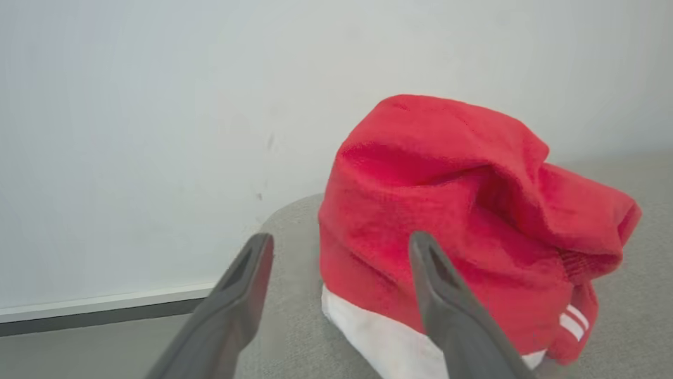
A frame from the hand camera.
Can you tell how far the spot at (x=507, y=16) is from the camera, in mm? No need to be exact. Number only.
446

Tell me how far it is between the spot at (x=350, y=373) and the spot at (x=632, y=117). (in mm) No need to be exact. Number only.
609

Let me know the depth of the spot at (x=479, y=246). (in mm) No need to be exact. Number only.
153

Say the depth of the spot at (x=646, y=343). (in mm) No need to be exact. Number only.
189

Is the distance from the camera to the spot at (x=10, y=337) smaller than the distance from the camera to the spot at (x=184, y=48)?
no

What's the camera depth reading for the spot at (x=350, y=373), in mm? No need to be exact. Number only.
205

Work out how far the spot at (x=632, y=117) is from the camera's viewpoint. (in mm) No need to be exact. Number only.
527

